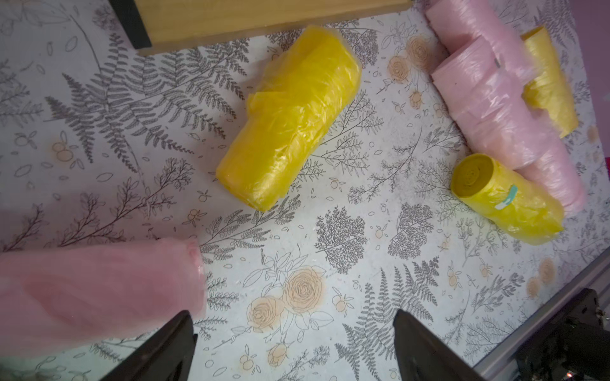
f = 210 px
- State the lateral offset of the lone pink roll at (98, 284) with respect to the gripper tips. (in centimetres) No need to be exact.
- 11 cm to the left
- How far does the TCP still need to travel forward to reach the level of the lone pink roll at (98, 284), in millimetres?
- approx. 21 mm
